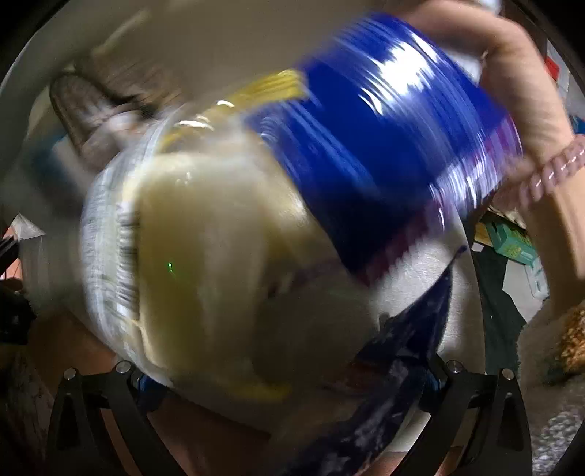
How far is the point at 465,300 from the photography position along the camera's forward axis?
126mm

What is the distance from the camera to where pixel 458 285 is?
0.132 meters

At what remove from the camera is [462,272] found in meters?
0.139

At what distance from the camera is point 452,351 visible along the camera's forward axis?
108 mm

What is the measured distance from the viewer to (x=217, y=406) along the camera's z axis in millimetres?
91
